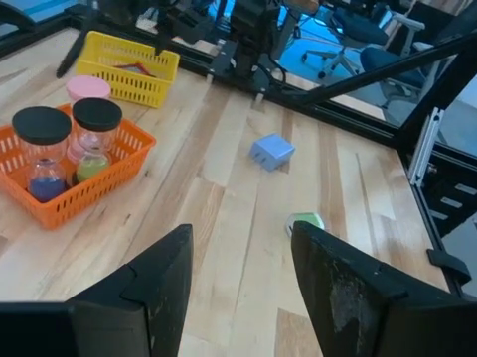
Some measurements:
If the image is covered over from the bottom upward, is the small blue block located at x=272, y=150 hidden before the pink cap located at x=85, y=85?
yes
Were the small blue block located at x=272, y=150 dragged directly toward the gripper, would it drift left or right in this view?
left
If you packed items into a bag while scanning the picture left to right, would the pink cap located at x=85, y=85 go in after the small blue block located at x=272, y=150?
no
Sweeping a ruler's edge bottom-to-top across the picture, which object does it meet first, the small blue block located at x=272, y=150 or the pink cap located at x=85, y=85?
the small blue block
